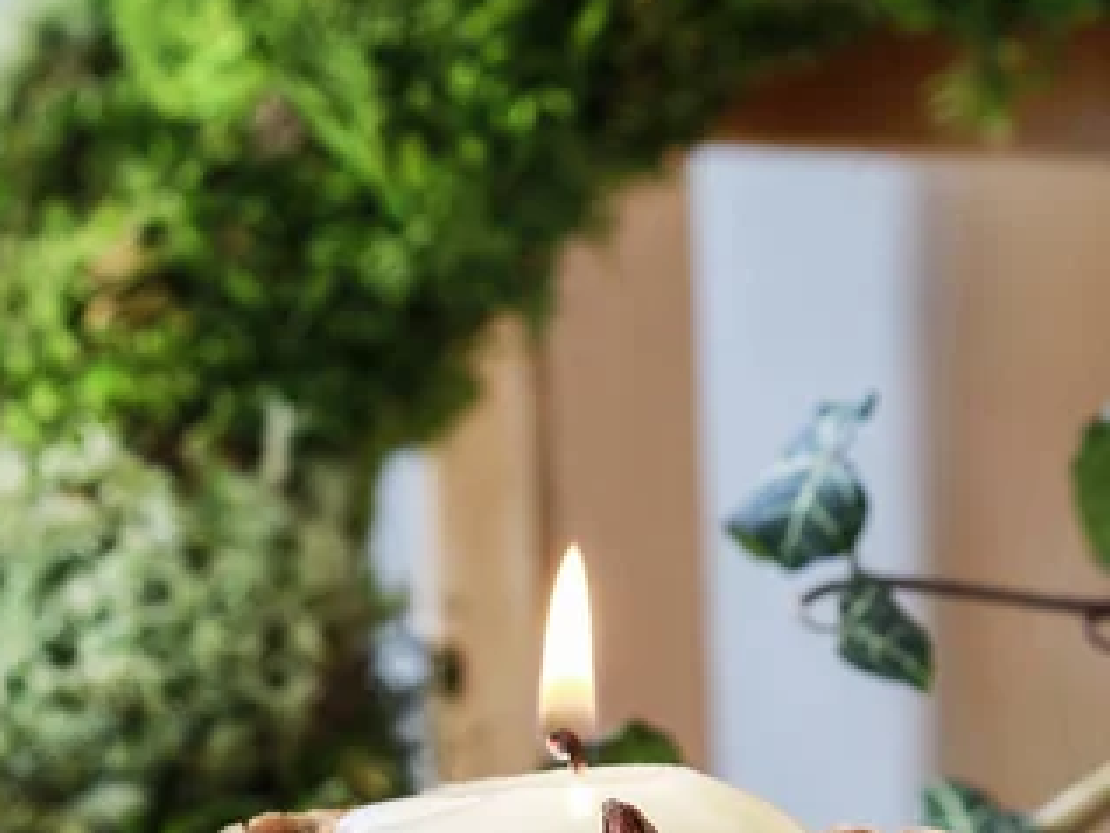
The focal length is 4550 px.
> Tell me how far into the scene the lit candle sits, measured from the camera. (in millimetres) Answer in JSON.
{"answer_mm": 417}
